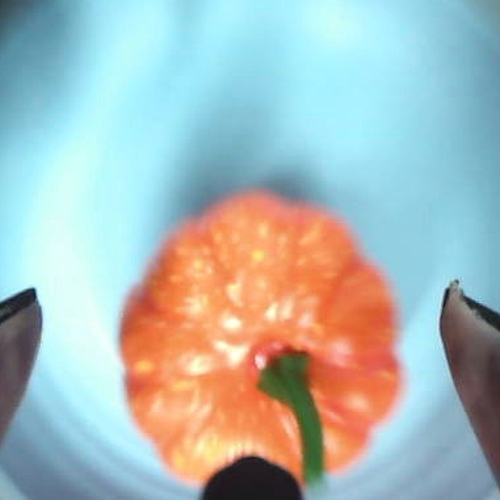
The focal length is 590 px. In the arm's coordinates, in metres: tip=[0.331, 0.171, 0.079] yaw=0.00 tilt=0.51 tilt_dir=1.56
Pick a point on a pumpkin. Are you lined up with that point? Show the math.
Pumpkin: pixel (263, 335)
Going straight down, the gripper lands at: (241, 301)
Error right in the picture ≈ 0.005 m
Error up in the picture ≈ -0.008 m
Picture right, in the arm's axes = (cos(yaw), sin(yaw)) = (cos(0.00), sin(0.00)) = (1.000, 0.000)
Picture up, in the arm's axes = (-sin(yaw), cos(yaw)) = (0.000, 1.000)
Move = error right × picture right + error up × picture up = 0.005 × (1.000, 0.000) + (-0.008) × (0.000, 1.000) = (0.005, -0.008) m
Goal = tip + move = (0.331, 0.171) + (0.005, -0.008) = (0.336, 0.163) m
Distance to move = √(0.005² + (-0.008)²) = 0.009 m
Lined up (within 0.02 m)? 0.009 < 0.02, so yes
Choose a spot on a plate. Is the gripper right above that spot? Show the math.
Plate: pixel (246, 75)
Going straight down, the gripper lands at: (241, 301)
Error right in the picture ≈ 0.001 m
Error up in the picture ≈ 0.074 m
Picture right, in the arm's axes = (cos(yaw), sin(yaw)) = (cos(0.00), sin(0.00)) = (1.000, 0.000)
Picture up, in the arm's axes = (-sin(yaw), cos(yaw)) = (0.000, 1.000)
Move = error right × picture right + error up × picture up = 0.001 × (1.000, 0.000) + 0.074 × (0.000, 1.000) = (0.001, 0.074) m
Goal = tip + move = (0.331, 0.171) + (0.001, 0.074) = (0.332, 0.245) m
Distance to move = √(0.001² + 0.074²) = 0.074 m
Lined up (within 0.02 m)? 0.074 ≥ 0.02, so no
